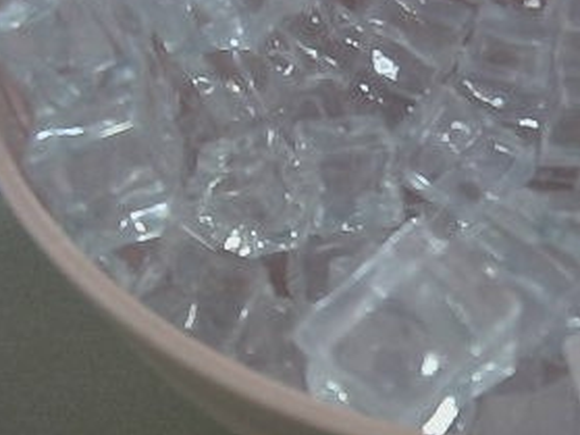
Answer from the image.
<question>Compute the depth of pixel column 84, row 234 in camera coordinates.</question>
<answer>152 mm.</answer>
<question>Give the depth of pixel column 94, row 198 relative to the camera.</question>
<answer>156 mm.</answer>
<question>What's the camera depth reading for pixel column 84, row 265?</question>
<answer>134 mm.</answer>
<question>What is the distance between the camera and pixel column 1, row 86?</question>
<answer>160 mm.</answer>
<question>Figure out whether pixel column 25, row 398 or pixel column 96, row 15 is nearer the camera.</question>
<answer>Pixel column 96, row 15.</answer>
